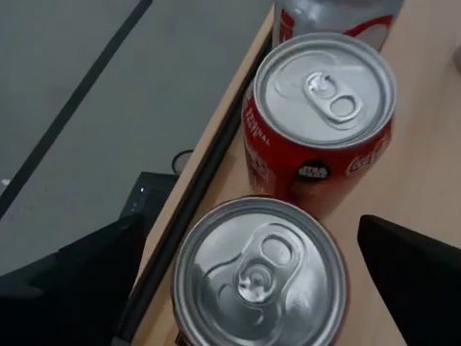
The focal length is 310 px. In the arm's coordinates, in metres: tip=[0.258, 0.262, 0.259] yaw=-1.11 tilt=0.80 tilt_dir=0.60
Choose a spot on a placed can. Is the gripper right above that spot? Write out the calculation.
Placed can: pixel (258, 275)
Going straight down, the gripper lands at: (256, 230)
Error right in the picture ≈ 0.000 m
Error up in the picture ≈ -0.016 m
Picture right, in the arm's axes = (cos(yaw), sin(yaw)) = (cos(-1.11), sin(-1.11)) = (0.445, -0.896)
Picture up, in the arm's axes = (-sin(yaw), cos(yaw)) = (0.896, 0.445)
Move = error right · picture right + error up · picture up = 0.000 · (0.445, -0.896) + (-0.016) · (0.896, 0.445) = (-0.014, -0.007) m
New position = tip + move = (0.258, 0.262) + (-0.014, -0.007) = (0.244, 0.255) m
Length of the move = √((-0.014)² + (-0.007)²) = 0.016 m
Lined up (within 0.02 m)? 0.016 < 0.02, so yes
